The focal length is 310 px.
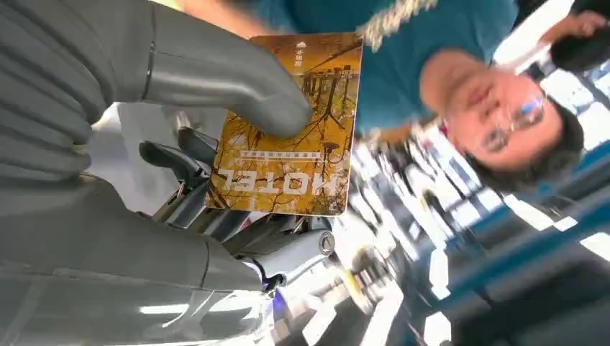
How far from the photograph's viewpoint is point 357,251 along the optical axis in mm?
2080

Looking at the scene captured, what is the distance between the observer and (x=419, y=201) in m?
4.087

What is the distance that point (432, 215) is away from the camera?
4.091 metres

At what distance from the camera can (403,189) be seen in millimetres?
4081

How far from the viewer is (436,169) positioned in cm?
401.6
